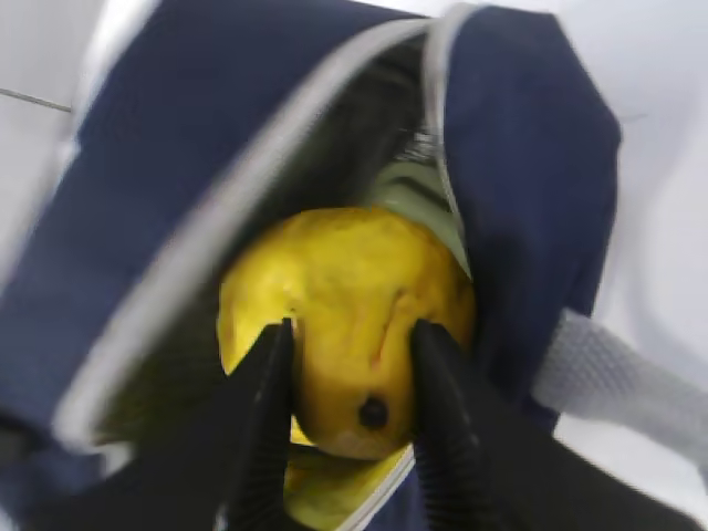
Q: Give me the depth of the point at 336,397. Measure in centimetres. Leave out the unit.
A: 10.4
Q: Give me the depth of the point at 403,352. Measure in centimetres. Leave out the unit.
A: 10.9
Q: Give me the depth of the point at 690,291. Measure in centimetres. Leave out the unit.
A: 24.9
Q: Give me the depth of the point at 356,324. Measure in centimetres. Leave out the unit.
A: 10.8
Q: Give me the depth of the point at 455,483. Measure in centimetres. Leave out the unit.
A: 8.0
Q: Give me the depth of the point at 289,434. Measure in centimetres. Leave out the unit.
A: 10.7
